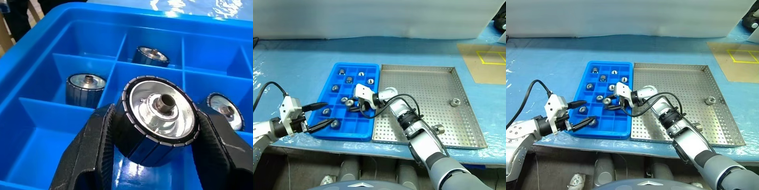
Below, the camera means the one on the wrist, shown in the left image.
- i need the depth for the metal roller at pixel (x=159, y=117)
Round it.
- Its depth is about 8 cm.
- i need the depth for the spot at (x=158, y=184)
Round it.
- Its depth is about 12 cm.
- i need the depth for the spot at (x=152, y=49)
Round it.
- Its depth is about 18 cm.
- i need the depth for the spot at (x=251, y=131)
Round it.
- Its depth is about 13 cm.
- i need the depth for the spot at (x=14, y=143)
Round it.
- Its depth is about 12 cm.
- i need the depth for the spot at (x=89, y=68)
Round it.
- Its depth is about 16 cm.
